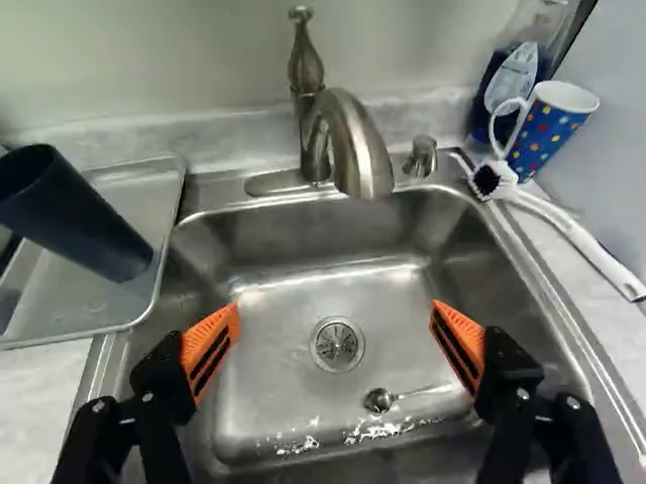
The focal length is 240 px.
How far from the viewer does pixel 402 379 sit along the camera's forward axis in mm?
457

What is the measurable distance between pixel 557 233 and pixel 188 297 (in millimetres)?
615

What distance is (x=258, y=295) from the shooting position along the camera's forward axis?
0.54m

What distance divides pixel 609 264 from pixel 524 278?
12.0 cm

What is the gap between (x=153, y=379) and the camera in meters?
0.10

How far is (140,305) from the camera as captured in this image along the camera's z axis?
30.5 cm

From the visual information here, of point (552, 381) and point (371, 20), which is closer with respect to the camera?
point (552, 381)

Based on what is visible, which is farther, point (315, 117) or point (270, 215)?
point (270, 215)

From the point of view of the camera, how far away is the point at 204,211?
421mm

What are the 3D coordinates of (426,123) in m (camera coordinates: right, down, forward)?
(0.188, -0.260, 0.491)

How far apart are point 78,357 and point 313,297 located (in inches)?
14.61

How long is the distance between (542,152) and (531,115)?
0.211 ft

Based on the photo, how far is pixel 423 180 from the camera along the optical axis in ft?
1.52

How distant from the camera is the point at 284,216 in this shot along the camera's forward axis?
452 millimetres

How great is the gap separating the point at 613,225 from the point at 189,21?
2.210 feet

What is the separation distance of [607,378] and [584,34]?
0.49 metres

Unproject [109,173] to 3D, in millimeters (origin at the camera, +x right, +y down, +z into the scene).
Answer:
(-425, -147, 452)

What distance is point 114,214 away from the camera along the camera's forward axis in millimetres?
281

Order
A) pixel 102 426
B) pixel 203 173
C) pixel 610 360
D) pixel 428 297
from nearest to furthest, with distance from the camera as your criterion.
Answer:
pixel 102 426
pixel 610 360
pixel 203 173
pixel 428 297

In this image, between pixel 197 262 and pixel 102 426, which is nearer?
pixel 102 426

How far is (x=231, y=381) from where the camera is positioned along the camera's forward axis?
1.481 ft

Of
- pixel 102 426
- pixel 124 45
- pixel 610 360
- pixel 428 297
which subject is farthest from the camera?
pixel 428 297

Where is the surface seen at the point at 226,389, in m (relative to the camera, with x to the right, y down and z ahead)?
(-0.196, 0.253, 0.441)
